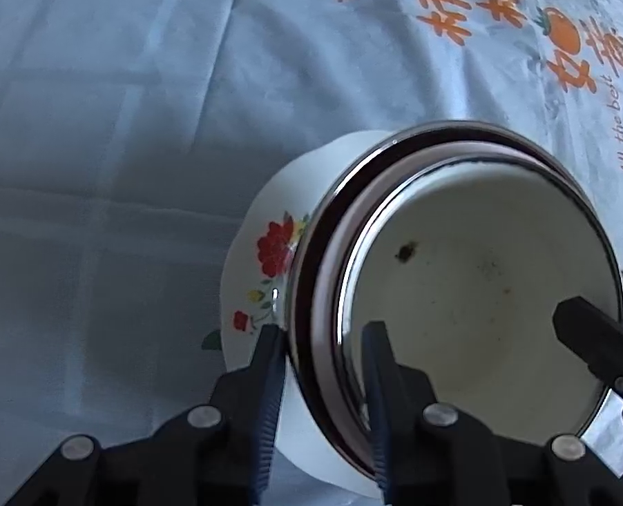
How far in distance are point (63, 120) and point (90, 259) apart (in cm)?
9.2

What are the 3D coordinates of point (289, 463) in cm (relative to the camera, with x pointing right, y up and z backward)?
(-1.2, -11.2, -20.4)

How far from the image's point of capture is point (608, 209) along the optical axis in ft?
0.876

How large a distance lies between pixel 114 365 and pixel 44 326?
0.157 ft

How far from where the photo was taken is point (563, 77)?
286mm

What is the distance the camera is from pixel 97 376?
19.8cm

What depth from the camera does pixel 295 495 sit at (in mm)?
201

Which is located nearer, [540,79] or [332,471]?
[332,471]

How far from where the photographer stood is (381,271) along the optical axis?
0.521 ft

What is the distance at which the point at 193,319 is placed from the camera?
8.35 inches

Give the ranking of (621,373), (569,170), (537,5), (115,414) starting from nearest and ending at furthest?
(621,373)
(115,414)
(569,170)
(537,5)

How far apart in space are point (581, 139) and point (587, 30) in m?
0.147

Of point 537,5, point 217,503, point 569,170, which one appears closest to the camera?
point 217,503

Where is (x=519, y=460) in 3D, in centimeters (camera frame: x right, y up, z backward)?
(3.9, -4.0, -6.7)

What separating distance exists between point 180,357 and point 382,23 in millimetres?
254

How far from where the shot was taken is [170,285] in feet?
0.701

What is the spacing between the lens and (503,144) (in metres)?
0.127

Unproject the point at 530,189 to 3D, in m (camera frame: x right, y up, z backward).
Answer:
(0.076, 0.021, -0.132)

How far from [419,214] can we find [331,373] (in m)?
0.070

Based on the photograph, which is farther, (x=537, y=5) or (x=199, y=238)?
(x=537, y=5)

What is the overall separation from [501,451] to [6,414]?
9.73 inches

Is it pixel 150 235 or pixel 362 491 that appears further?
pixel 150 235

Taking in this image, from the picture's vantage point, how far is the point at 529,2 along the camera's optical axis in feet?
0.986
